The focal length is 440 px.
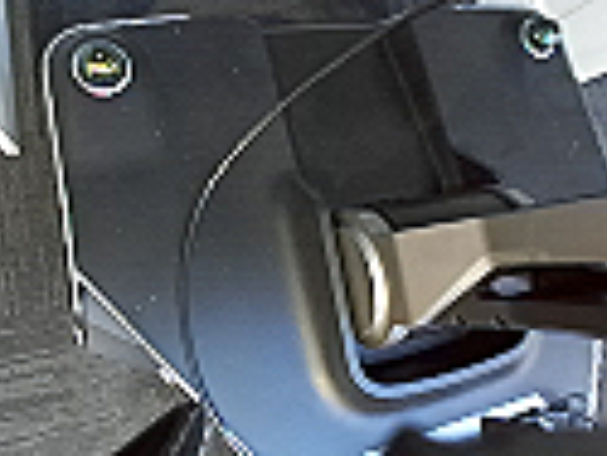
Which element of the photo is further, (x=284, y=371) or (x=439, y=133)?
(x=439, y=133)

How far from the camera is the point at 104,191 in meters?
0.380

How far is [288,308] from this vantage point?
16.11 inches

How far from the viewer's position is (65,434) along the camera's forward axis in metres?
0.579

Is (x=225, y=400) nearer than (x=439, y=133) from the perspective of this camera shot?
Yes

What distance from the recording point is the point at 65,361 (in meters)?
0.591

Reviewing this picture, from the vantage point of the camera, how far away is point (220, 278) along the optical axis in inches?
15.63

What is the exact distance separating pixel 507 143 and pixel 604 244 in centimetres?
36.5

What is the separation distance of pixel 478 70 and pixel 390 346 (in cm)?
35.7

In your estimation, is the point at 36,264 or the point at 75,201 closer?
the point at 75,201

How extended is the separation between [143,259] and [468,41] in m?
0.478

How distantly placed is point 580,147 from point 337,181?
33.3 centimetres

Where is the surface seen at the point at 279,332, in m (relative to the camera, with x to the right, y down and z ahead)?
(-0.023, 0.097, 0.402)

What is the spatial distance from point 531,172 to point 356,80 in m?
0.238

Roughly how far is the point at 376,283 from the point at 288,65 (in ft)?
0.991

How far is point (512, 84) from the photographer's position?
1.906 ft

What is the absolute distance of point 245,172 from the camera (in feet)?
1.414

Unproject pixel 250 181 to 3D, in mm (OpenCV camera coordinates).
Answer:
(-54, -46, 430)

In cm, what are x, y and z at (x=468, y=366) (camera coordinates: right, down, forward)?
(16.0, 13.5, 44.0)

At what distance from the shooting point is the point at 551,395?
0.492m

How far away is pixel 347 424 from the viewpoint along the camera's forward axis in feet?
1.325
